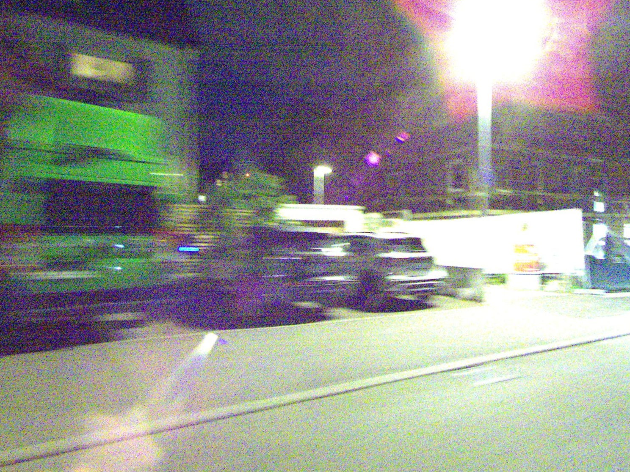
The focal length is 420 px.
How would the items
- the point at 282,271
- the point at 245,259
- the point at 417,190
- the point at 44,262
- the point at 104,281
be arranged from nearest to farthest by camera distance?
the point at 44,262
the point at 104,281
the point at 282,271
the point at 245,259
the point at 417,190

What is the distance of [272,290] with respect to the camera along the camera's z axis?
7.03 metres

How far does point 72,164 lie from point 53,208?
1.94 ft

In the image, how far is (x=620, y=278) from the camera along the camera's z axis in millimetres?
12969

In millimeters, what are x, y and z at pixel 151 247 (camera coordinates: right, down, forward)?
(-2351, 160, 5940)

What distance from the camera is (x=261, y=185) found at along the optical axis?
41.3 feet

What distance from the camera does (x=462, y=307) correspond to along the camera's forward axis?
29.3ft

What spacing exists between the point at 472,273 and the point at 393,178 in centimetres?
1235

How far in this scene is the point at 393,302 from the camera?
9.50 meters

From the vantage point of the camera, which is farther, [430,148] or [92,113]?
[430,148]

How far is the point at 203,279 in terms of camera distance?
32.7ft

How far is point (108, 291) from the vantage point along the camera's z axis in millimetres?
5546

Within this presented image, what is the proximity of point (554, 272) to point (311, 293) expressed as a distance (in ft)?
28.6

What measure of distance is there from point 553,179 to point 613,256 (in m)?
7.76

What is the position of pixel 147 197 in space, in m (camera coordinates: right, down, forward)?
(-2.41, -0.53, 5.93)

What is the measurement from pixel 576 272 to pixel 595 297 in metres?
1.56

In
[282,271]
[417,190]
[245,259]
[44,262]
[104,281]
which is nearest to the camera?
[44,262]

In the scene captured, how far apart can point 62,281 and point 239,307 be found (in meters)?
3.67

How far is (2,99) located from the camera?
501cm

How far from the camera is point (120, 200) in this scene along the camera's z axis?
18.7ft

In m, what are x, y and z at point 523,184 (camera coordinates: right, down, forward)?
(9.88, -2.37, 20.01)

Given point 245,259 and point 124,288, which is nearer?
point 124,288

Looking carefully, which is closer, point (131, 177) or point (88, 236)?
point (88, 236)
